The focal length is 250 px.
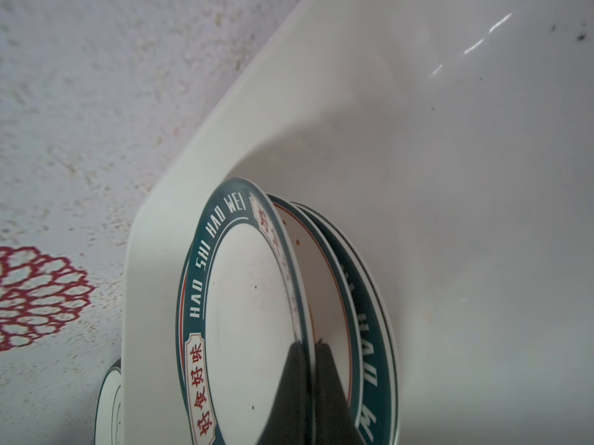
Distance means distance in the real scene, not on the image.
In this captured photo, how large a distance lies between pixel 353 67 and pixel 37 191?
239mm

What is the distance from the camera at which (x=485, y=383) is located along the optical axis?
103 millimetres

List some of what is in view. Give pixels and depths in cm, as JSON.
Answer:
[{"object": "plastic bin", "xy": [458, 153], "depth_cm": 11.6}, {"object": "top green-lettered plate", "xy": [242, 308], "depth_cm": 18.4}]

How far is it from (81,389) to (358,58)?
57.4 centimetres

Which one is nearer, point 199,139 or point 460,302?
point 460,302

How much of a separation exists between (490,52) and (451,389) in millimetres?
147

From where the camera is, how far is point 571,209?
0.292ft

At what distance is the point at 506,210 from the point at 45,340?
0.453 m

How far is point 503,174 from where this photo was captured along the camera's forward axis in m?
0.104

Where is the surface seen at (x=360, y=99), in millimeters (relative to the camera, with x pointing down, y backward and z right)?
(-67, -140, 37)

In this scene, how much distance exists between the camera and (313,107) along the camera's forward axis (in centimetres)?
14.4

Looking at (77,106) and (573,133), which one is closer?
(573,133)

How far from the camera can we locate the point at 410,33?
11.0 cm

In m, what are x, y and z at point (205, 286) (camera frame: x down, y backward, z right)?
(0.049, -0.210, -0.074)

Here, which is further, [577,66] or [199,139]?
[199,139]

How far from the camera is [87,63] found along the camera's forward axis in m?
0.159

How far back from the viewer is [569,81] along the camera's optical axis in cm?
9.1

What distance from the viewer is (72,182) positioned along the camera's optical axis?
0.203 meters
